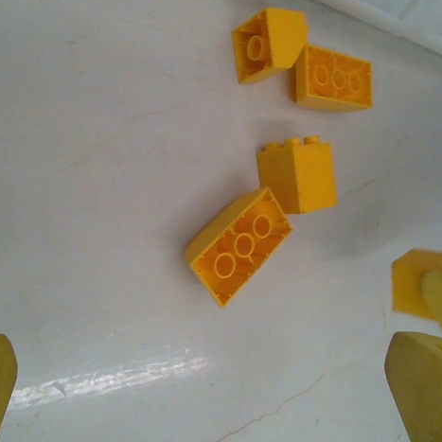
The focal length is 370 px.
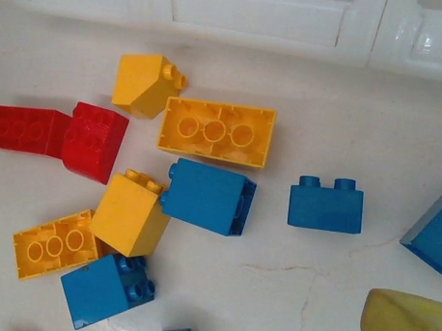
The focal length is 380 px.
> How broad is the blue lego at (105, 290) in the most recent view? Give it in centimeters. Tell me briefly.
Roughly 3.1 cm.
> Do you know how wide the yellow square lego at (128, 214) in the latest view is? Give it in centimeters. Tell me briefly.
Close to 4.2 cm.
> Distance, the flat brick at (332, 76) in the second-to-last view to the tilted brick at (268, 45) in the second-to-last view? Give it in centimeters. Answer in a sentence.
They're about 6.1 cm apart.
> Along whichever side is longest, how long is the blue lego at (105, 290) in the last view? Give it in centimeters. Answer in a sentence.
It measures roughly 5.0 cm.
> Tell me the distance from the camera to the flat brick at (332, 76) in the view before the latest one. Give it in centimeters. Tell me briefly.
Somewhere near 23.7 cm.
